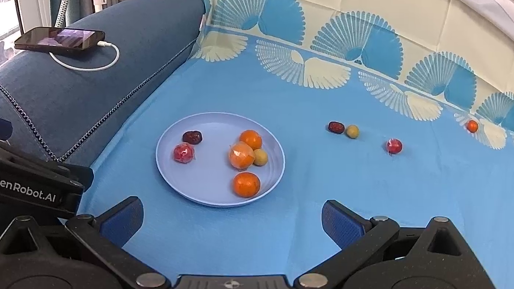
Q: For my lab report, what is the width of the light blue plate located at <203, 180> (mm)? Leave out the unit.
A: 199
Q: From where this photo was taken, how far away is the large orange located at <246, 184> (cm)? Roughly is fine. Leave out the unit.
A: 38
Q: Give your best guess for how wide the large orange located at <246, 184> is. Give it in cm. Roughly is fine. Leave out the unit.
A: 4
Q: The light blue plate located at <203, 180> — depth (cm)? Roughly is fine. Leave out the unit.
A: 40
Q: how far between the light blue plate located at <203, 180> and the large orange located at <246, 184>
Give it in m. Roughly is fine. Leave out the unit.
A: 0.07
